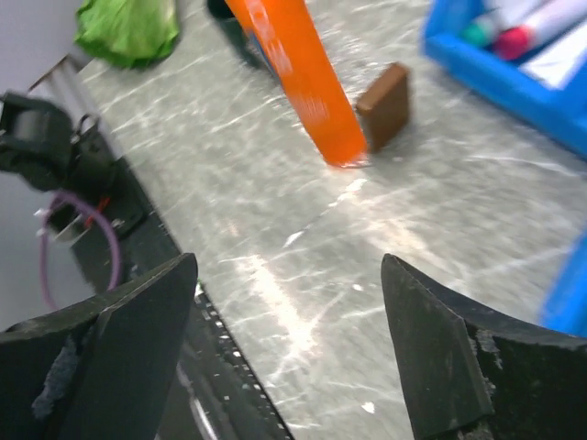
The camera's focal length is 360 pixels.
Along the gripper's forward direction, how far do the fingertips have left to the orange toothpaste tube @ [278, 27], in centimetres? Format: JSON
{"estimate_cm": 9.6}
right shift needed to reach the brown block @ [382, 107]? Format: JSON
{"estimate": true}
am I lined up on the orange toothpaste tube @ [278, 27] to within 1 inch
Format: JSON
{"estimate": false}
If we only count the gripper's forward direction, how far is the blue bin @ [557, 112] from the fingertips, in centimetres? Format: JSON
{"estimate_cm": 17.9}
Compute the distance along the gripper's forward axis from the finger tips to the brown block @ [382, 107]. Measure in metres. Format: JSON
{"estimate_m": 0.210}
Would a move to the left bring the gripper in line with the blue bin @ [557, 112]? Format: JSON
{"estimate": false}
